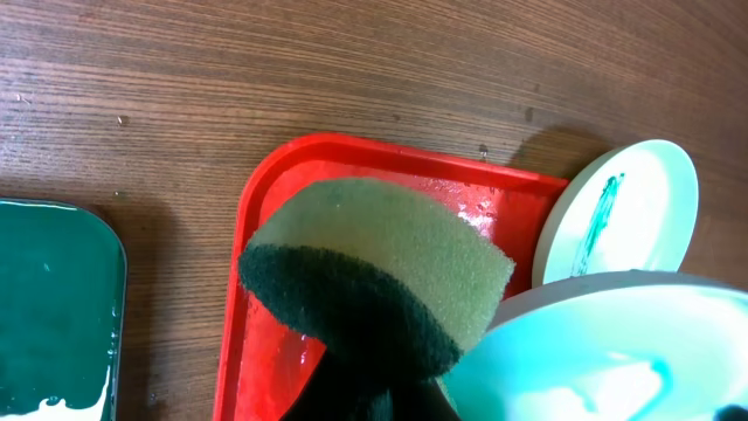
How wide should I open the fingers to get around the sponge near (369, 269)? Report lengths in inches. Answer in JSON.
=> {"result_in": 1.8}
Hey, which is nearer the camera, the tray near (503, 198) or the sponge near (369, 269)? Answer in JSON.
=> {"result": "sponge"}
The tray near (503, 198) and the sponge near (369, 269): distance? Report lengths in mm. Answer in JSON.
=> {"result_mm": 241}
